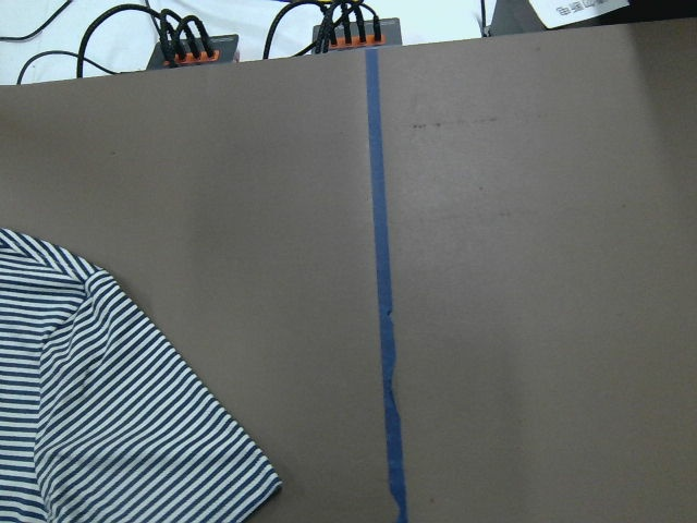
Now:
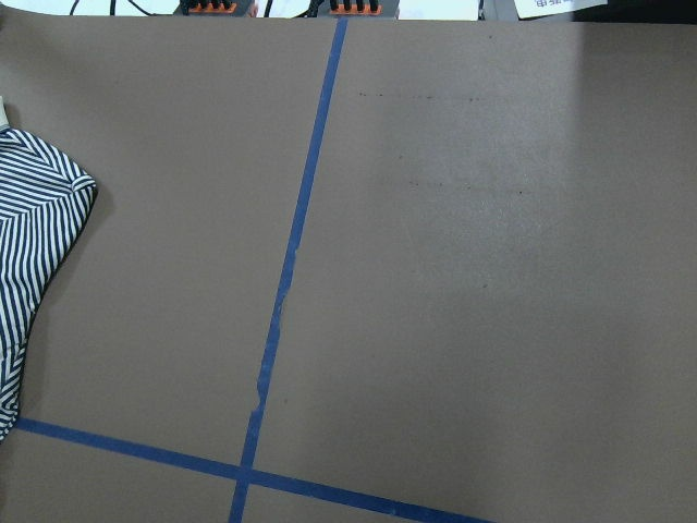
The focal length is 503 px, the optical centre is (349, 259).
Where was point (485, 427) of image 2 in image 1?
[670, 476]
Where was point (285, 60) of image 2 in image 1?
[317, 101]
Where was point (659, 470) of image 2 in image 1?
out of view
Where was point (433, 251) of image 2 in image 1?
[550, 286]
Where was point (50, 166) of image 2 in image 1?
[48, 266]
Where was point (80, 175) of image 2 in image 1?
[93, 272]
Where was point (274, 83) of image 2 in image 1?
[311, 128]
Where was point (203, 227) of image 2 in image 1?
[267, 307]
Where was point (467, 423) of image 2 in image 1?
[650, 476]
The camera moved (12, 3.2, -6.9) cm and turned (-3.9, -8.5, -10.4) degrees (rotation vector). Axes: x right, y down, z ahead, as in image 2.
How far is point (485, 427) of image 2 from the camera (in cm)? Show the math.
Match in image 1: (670, 476)
Lens distortion: small
Corrected for the turn = (670, 476) rotated by (3.9, 8.5, 10.4) degrees = (726, 522)
Parallax in x = 726 - 485 = 241 px
Pixels from centre = 726 - 349 = 377 px
Depth = (focal length * move right - pixels from centre * move ahead) / parallax = (503 * 12 - 377 * (-6.9)) / 241 = (6036 - (-2601.3)) / 241 = 8637.3 / 241 = 35.8 cm
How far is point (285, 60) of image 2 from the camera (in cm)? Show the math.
Match in image 1: (317, 101)
Lens distortion: small
Corrected for the turn = (317, 101) rotated by (3.9, 8.5, 10.4) degrees = (425, 65)
Parallax in x = 425 - 285 = 140 px
Pixels from centre = 425 - 349 = 76 px
Depth = (focal length * move right - pixels from centre * move ahead) / parallax = (503 * 12 - 76 * (-6.9)) / 140 = (6036 - (-524.4)) / 140 = 6560.4 / 140 = 46.9 cm
